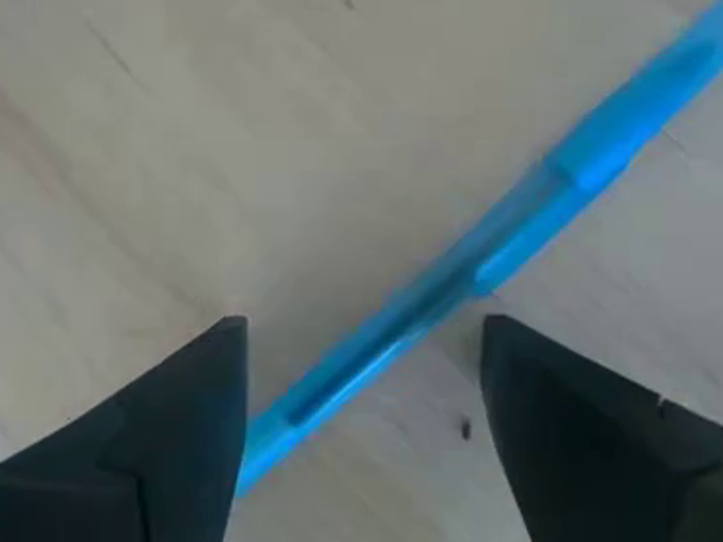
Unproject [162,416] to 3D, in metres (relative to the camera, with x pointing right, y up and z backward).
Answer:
(-0.021, -0.016, -0.067)

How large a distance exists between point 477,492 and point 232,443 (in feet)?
0.155

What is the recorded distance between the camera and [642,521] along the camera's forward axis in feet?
0.213

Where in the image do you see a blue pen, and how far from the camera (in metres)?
(550, 201), 0.106 metres

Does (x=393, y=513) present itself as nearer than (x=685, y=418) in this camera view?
No

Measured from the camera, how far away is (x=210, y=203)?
11.0 cm

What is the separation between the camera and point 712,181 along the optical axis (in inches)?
4.16

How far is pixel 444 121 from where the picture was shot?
0.108 m

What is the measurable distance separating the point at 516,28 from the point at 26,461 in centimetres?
9.6

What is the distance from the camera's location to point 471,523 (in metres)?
0.109

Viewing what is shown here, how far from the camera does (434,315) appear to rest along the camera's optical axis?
0.108m

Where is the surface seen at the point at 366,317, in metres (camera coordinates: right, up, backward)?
(0.001, -0.008, -0.109)

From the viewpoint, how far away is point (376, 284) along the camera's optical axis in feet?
0.357

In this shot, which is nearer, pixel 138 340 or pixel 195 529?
pixel 195 529

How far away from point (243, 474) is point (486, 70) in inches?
3.18

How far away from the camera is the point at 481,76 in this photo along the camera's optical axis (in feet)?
0.351

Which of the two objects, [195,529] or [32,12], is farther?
[32,12]

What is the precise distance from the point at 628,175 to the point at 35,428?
113mm
